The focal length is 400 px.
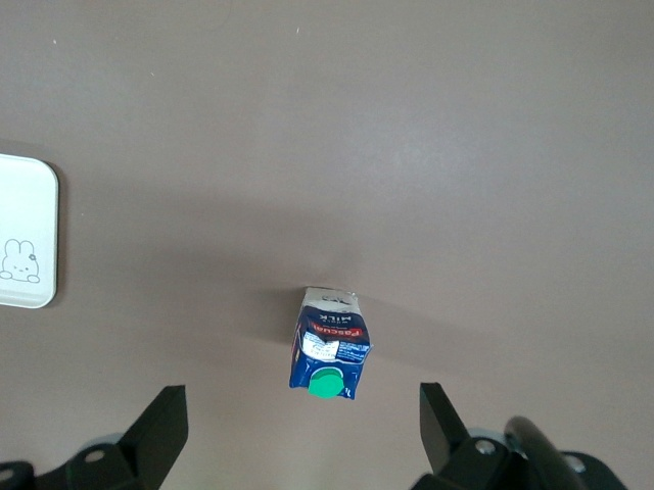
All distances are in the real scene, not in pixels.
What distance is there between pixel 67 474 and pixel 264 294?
0.49 meters

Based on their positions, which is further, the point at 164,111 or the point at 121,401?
the point at 121,401

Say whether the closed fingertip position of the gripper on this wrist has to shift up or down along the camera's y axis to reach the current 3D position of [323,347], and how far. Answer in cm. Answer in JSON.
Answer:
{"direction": "down", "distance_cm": 3.7}

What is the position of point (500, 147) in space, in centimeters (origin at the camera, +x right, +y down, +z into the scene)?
(23.3, -13.6, 53.8)

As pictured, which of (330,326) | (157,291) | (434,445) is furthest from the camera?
(157,291)

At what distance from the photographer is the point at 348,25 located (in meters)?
0.52

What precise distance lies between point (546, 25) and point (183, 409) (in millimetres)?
605

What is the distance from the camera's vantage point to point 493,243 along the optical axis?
56.2 centimetres

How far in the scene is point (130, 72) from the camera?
1.745ft

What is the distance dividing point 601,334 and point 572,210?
19.4 centimetres

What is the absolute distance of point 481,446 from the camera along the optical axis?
0.11 m

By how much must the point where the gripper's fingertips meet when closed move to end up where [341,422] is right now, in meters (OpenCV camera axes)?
(0.030, 0.216, 0.454)

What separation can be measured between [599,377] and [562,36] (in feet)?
1.61

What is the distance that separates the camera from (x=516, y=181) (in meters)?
0.55

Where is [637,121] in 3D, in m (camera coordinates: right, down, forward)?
(0.414, -0.168, 0.527)

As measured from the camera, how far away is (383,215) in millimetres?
558

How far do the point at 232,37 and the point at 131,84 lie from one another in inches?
6.01

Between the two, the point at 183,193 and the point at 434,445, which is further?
the point at 183,193

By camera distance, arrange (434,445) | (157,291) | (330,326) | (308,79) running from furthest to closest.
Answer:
1. (157,291)
2. (308,79)
3. (330,326)
4. (434,445)

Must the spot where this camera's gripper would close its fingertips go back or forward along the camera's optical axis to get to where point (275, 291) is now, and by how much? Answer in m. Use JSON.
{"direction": "forward", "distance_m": 0.418}

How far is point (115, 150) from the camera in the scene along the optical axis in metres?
0.55

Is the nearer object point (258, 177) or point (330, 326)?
point (330, 326)

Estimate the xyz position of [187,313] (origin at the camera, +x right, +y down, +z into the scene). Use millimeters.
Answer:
(-212, 101, 590)

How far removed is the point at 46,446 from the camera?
25.11 inches

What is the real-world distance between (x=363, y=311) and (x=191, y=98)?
384 millimetres

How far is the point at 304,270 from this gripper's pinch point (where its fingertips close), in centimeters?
41.3

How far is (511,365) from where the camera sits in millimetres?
594
